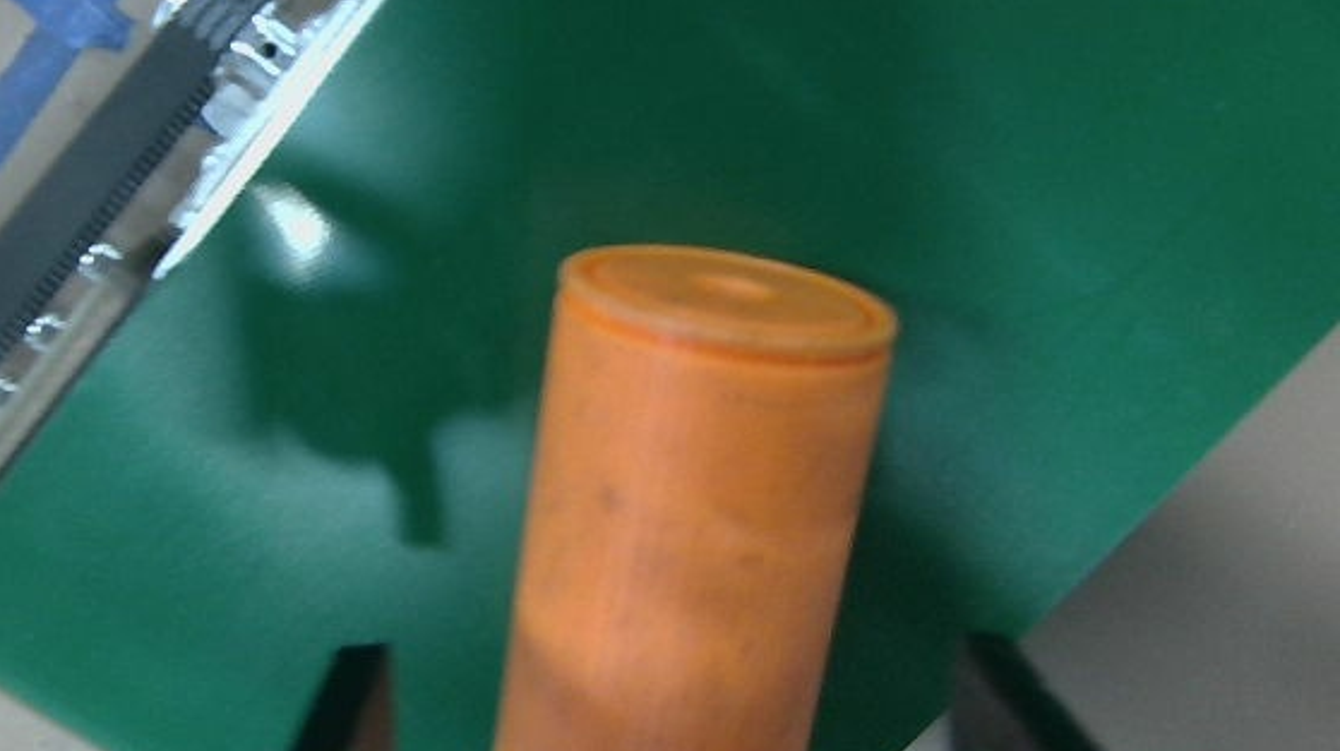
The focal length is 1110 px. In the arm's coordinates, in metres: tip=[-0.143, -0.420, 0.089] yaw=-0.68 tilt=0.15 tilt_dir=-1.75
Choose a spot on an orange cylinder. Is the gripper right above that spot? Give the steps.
Orange cylinder: at (692, 545)
Spot straight below the gripper: (664, 681)
Gap right in the picture ≈ 0.003 m
Gap up in the picture ≈ 0.027 m
Picture right, in the arm's axes = (cos(yaw), sin(yaw)) = (cos(-0.68), sin(-0.68)) = (0.778, -0.629)
Picture up, in the arm's axes = (-sin(yaw), cos(yaw)) = (0.629, 0.778)
Move = gap right * picture right + gap up * picture up = 0.003 * (0.778, -0.629) + 0.027 * (0.629, 0.778) = (0.019, 0.019) m
Target = tip + move = (-0.143, -0.420) + (0.019, 0.019) = (-0.124, -0.401) m
Distance to move = sqrt(0.019^2 + 0.019^2) = 0.027 m
Lined up (within 0.02 m)? 0.027 >= 0.02, so no
